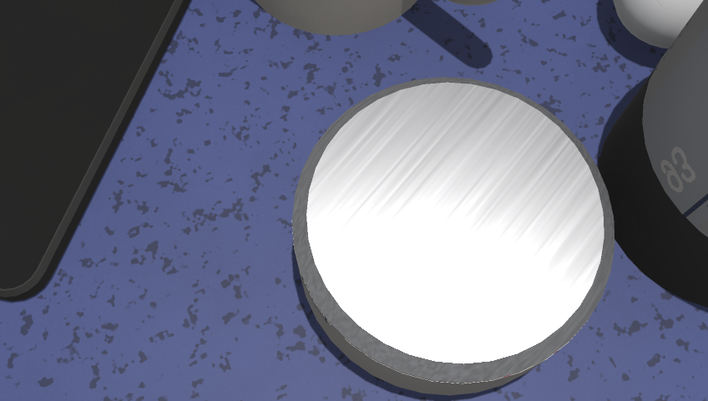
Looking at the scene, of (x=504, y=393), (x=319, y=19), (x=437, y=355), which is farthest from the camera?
(x=319, y=19)

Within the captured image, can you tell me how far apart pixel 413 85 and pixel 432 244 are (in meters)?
0.046

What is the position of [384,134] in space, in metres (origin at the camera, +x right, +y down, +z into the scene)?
(0.008, -0.018, 0.207)

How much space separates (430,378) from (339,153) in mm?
63

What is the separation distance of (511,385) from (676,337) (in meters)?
0.051

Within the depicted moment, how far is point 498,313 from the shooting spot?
190 mm

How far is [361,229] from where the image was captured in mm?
197

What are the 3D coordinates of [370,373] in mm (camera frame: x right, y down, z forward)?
(5, 48, 215)

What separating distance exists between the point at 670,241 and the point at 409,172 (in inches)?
2.87

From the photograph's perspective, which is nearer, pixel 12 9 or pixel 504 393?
pixel 504 393

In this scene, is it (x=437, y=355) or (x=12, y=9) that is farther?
(x=12, y=9)

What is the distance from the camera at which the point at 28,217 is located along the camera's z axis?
22.6cm

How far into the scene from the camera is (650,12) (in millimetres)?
232

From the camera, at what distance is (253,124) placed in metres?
0.247

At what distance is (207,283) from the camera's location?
22.8cm

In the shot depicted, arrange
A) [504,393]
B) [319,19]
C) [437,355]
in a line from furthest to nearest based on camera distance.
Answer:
[319,19] > [504,393] > [437,355]

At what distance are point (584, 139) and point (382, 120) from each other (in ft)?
0.247

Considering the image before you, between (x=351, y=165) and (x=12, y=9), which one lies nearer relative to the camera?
(x=351, y=165)

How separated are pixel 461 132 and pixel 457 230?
2.8 centimetres

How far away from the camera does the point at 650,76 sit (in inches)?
8.29

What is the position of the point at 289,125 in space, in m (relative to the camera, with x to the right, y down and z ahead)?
(-0.021, -0.024, 0.246)

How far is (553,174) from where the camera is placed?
0.666ft

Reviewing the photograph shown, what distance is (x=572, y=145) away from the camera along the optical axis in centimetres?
20.6
